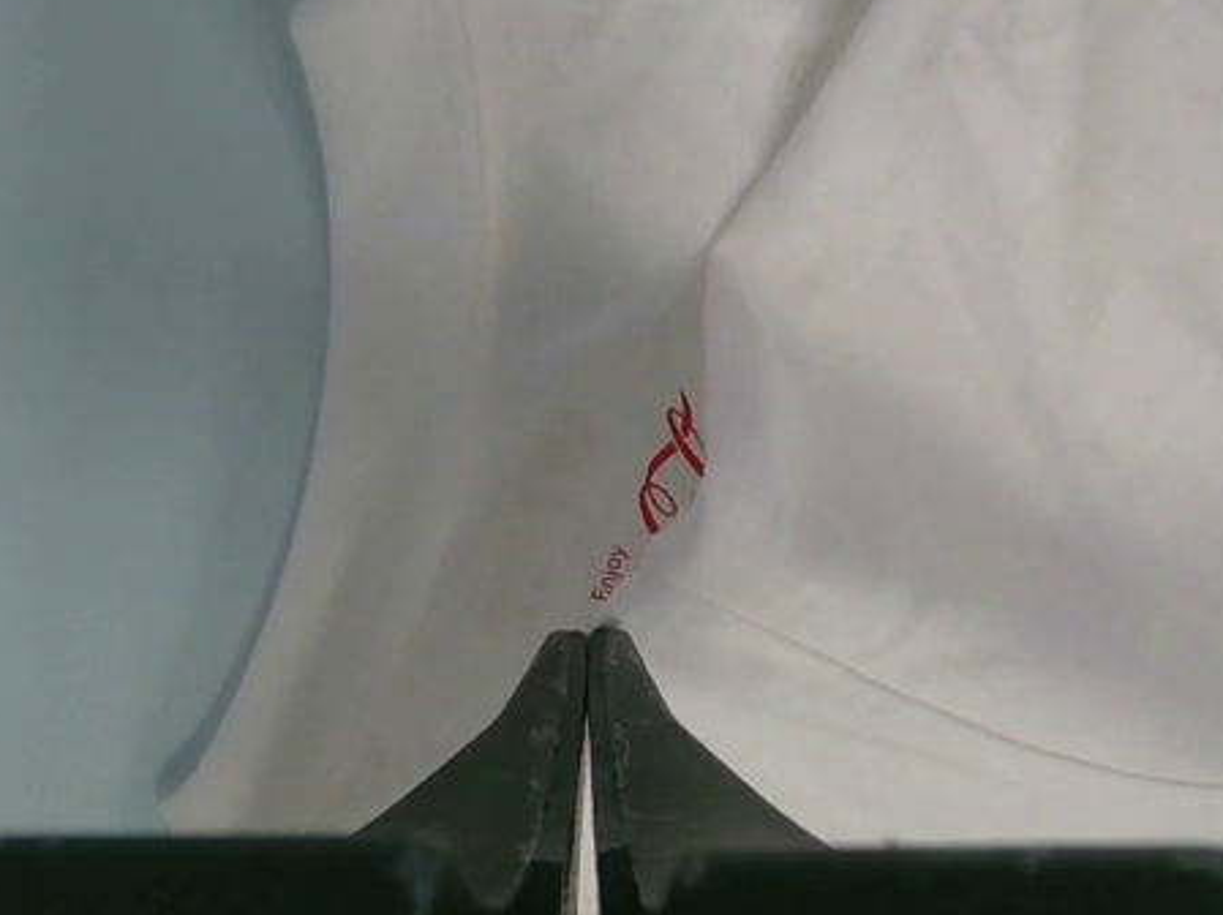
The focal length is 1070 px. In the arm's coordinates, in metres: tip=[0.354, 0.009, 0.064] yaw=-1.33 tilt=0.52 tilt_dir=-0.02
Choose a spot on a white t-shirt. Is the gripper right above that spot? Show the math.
White t-shirt: pixel (990, 221)
Spot straight below the gripper: (537, 506)
Gap right in the picture ≈ 0.080 m
Gap up in the picture ≈ 0.048 m
Picture right, in the arm's axes = (cos(yaw), sin(yaw)) = (cos(-1.33), sin(-1.33)) = (0.238, -0.971)
Picture up, in the arm's axes = (-sin(yaw), cos(yaw)) = (0.971, 0.238)
Move = gap right × picture right + gap up × picture up = 0.080 × (0.238, -0.971) + 0.048 × (0.971, 0.238) = (0.066, -0.066) m
Target = tip + move = (0.354, 0.009) + (0.066, -0.066) = (0.420, -0.057) m
Distance to move = √(0.066² + (-0.066)²) = 0.093 m
Lined up (within 0.02 m)? 0.093 ≥ 0.02, so no
